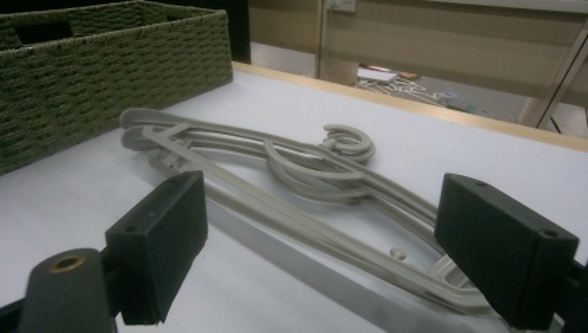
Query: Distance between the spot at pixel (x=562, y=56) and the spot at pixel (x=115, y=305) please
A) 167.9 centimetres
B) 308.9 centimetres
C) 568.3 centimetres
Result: A)
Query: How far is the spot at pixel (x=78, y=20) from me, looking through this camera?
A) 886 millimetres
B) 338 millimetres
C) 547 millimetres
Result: C)
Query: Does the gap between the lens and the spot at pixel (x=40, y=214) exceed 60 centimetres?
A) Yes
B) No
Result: B)
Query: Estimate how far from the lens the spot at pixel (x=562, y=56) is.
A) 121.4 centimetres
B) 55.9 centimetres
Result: A)
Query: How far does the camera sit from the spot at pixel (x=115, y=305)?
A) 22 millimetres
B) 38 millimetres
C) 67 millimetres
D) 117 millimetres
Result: C)
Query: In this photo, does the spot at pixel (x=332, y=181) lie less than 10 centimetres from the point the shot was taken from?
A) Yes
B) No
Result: B)
